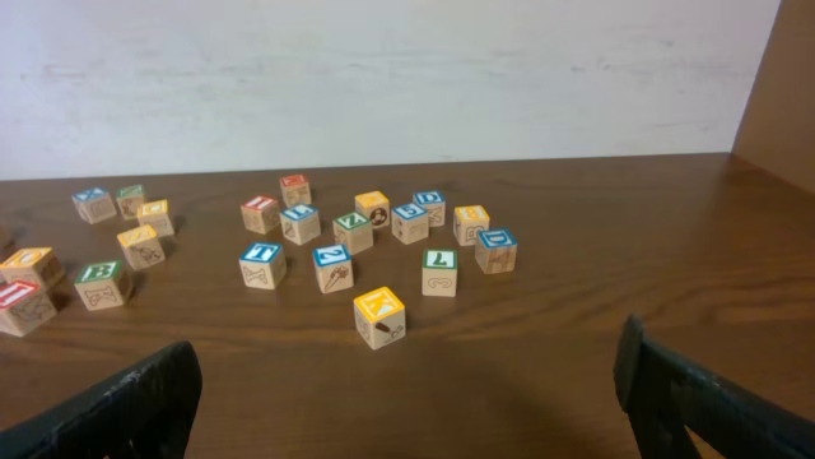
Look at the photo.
Query: Consider two statements: the block at (377, 306) is to the right of the umbrella-marked cube at (27, 307), and the block at (377, 306) is to the left of the umbrella-marked cube at (27, 307). Which statement holds, the second claim or the first claim?
Result: the first claim
Query: If the umbrella-marked cube at (27, 307) should be pushed away from the block at (377, 306), do the fingers go on its right or left side in the camera image?
Result: right
